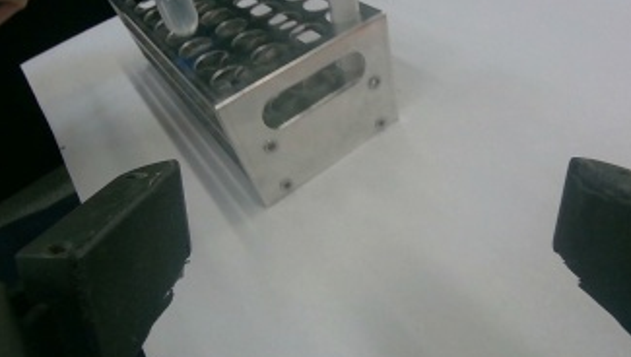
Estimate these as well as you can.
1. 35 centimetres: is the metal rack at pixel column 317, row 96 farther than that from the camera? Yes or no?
No.
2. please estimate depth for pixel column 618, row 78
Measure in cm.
24.3 centimetres.
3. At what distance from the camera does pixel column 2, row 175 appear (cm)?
121.4 centimetres.
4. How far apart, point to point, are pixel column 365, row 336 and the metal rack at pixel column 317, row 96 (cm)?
12.5 centimetres.
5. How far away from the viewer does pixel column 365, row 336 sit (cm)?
18.1 centimetres.
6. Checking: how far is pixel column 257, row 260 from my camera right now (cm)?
22.3 centimetres.
